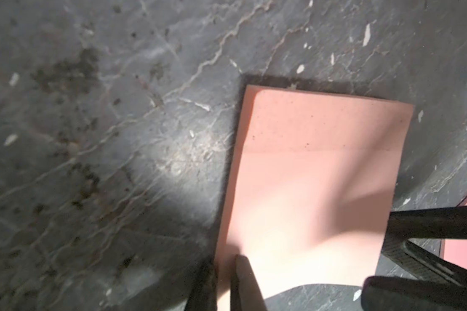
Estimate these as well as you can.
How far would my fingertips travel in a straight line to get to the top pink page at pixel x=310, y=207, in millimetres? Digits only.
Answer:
38
